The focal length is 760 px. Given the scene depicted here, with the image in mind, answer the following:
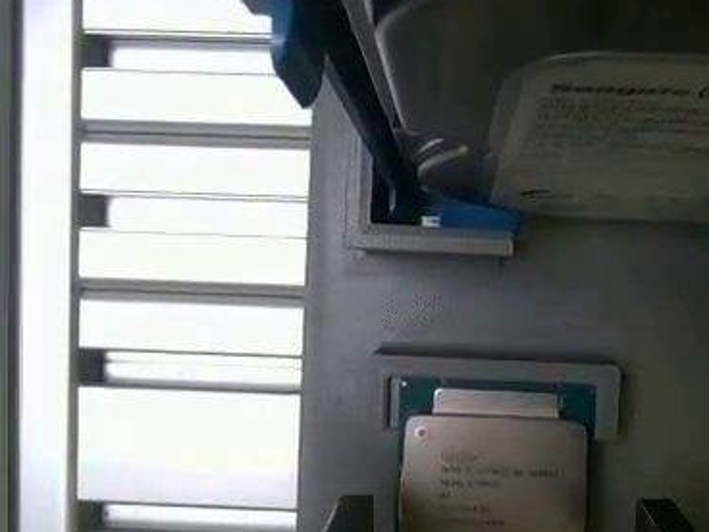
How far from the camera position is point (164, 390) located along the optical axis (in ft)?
0.66

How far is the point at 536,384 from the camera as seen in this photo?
17.0cm

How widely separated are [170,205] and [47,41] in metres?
0.05

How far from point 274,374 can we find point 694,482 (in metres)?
0.11

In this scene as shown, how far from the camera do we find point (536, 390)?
17.0cm

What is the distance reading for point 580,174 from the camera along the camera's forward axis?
0.11m

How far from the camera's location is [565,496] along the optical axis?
164 millimetres

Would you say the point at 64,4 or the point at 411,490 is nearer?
the point at 411,490

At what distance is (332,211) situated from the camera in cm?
18.7

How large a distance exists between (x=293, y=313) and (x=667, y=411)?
9.6 cm

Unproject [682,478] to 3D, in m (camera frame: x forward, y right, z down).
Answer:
(0.174, 0.080, 0.052)

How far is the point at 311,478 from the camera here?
187 millimetres

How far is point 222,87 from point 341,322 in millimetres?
67

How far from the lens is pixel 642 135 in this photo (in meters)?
0.09

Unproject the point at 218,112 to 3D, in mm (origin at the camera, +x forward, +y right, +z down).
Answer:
(198, -34, -38)

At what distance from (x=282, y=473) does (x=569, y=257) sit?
9.1cm

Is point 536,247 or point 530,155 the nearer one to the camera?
point 530,155

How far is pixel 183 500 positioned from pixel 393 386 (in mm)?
67

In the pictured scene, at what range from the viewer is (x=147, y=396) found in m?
0.20

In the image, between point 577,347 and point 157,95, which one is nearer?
point 577,347

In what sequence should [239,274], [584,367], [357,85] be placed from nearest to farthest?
[357,85] < [584,367] < [239,274]

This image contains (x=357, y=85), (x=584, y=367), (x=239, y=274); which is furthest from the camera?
(x=239, y=274)

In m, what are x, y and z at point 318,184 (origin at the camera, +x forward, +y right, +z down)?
(0.189, -0.008, -0.020)
